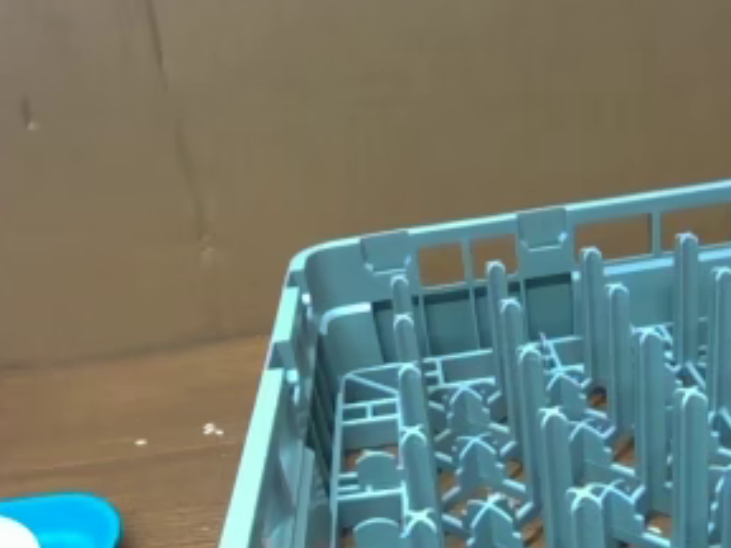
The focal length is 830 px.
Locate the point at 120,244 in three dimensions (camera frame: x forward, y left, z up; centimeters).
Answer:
(63.4, 18.3, 2.1)

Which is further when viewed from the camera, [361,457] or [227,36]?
[227,36]

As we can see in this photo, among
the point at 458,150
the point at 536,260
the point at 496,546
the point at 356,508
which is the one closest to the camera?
the point at 496,546

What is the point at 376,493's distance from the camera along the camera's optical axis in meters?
0.398

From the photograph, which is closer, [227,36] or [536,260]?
[536,260]

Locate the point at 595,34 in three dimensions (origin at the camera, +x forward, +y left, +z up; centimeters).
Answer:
(56.4, -15.6, 16.2)

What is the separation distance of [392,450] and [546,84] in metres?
0.283

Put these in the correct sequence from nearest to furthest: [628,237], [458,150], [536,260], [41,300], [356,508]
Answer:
[356,508] → [536,260] → [628,237] → [458,150] → [41,300]

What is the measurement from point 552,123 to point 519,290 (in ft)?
0.479

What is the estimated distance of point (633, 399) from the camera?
431 millimetres

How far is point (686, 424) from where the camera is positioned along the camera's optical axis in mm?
301

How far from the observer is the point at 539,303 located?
1.670ft

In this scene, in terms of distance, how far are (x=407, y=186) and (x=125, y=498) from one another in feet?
0.954

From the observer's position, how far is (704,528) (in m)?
0.317

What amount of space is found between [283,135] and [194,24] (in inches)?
3.65

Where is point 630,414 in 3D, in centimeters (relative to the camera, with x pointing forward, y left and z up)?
(43.5, -14.4, -7.6)

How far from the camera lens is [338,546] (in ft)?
1.260

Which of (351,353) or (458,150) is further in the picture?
(458,150)

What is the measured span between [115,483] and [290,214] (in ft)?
0.767

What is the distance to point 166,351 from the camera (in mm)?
655

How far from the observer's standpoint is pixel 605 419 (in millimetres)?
441

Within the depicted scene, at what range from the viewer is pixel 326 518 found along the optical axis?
1.247 ft

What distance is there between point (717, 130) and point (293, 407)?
1.311 ft
